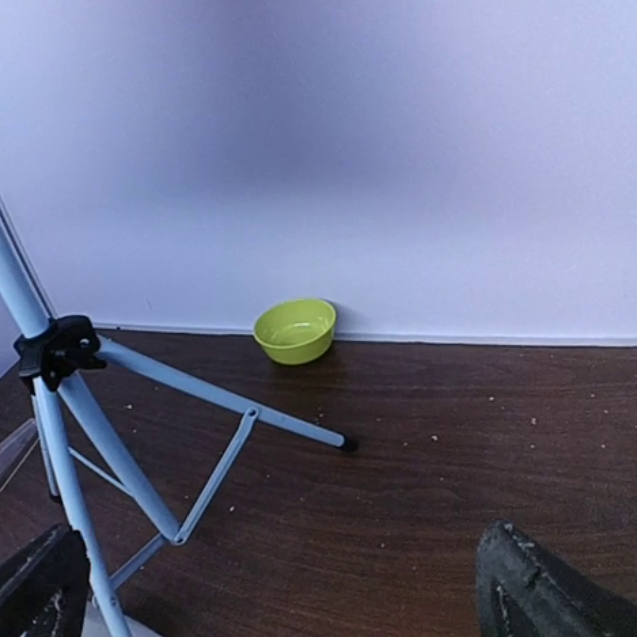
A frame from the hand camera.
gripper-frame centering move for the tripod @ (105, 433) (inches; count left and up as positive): (4.9, -4.8)
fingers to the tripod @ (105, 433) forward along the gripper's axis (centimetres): 18.5
